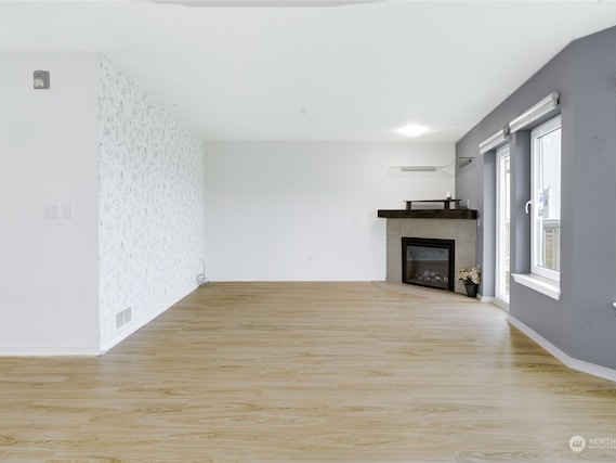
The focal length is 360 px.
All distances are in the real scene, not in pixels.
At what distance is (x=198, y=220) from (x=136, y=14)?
367 cm

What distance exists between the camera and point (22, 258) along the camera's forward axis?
268 cm

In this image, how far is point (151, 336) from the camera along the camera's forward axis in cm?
316

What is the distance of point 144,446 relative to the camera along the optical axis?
64.5 inches

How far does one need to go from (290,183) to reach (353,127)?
148 cm

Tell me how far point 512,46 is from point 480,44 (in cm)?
25

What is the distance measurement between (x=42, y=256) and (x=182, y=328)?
51.7 inches

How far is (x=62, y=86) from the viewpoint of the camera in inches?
105

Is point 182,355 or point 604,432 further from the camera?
point 182,355

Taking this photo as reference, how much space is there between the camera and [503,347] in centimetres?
292

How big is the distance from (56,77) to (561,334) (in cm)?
421

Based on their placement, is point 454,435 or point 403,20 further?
point 403,20

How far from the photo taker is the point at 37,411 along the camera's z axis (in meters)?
1.92

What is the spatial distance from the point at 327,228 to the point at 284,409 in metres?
4.09

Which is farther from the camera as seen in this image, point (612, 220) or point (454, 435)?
point (612, 220)

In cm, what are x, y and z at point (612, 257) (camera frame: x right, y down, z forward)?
(198, 17, 237)

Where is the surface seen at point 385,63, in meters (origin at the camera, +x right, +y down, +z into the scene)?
(0.62, -1.33, 2.87)

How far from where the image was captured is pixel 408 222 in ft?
18.8

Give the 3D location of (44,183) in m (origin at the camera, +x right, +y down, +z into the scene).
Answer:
(-1.98, -0.36, 2.67)

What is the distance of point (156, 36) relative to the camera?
2425 millimetres

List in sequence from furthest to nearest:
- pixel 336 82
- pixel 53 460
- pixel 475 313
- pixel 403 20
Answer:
pixel 475 313, pixel 336 82, pixel 403 20, pixel 53 460

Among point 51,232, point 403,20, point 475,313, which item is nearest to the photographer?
point 403,20

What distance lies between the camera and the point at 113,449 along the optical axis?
1.61 metres
